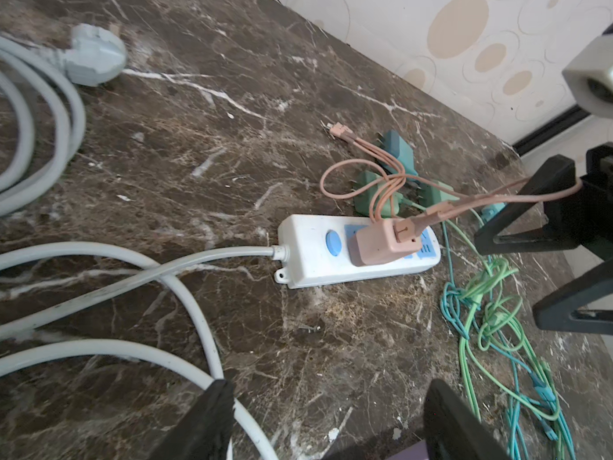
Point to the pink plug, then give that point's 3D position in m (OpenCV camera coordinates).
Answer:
(384, 248), at (0.059, 0.013, 0.220)

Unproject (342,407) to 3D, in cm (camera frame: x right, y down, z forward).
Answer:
(2.9, 12.8, 22.6)

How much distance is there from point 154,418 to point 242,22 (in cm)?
36.6

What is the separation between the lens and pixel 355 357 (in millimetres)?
248

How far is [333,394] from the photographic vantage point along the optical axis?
22.6 centimetres

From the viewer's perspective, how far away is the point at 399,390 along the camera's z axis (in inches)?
10.12

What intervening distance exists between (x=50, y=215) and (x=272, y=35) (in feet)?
0.993

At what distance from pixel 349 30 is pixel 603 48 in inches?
17.15

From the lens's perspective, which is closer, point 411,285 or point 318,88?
point 411,285

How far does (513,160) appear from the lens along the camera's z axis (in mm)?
682

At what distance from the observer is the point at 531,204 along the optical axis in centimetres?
19.3

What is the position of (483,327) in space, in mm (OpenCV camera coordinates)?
(206, 106, 328)

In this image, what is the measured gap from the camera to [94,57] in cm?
21.2

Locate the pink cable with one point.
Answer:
(396, 179)

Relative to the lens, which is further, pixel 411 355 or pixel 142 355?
pixel 411 355

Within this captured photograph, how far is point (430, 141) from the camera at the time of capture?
19.12 inches

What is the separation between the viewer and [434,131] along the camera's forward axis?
51.0cm

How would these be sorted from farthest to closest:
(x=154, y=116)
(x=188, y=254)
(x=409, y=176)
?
(x=409, y=176)
(x=154, y=116)
(x=188, y=254)

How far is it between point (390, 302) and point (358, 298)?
42 millimetres
